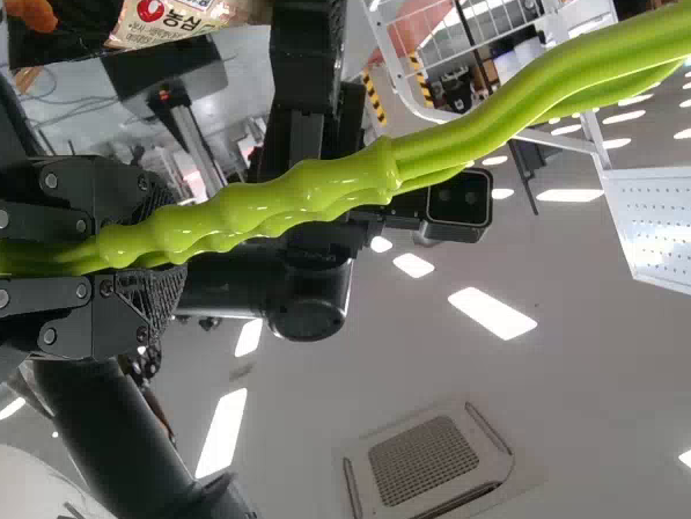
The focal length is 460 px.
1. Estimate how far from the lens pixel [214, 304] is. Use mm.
Looks like 413 millimetres.
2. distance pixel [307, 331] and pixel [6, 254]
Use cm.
Close to 29.7 centimetres.
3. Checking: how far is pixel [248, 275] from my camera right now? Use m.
Roughly 0.404 metres.
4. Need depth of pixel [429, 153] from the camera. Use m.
Roughly 0.120 metres from the viewpoint.
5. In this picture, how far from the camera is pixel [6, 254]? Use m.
The depth is 0.116 metres.
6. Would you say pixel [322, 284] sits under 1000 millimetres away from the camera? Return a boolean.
True
